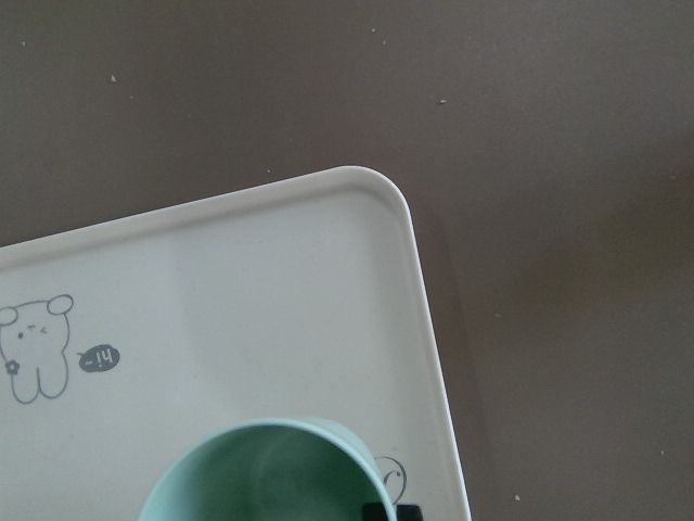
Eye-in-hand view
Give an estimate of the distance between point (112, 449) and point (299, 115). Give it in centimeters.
22.9 centimetres

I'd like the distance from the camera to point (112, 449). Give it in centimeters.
30.0 centimetres

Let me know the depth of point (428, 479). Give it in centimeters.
26.3 centimetres

